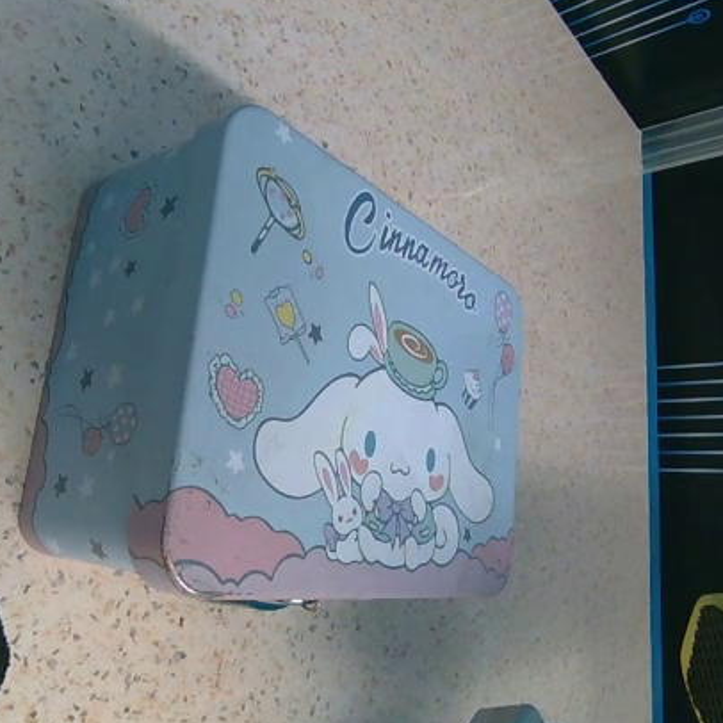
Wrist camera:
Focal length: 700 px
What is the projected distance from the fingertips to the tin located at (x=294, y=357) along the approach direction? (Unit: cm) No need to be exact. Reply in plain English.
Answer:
10 centimeters along the approach axis.
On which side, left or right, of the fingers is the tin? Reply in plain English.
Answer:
Left, as far as I can tell.
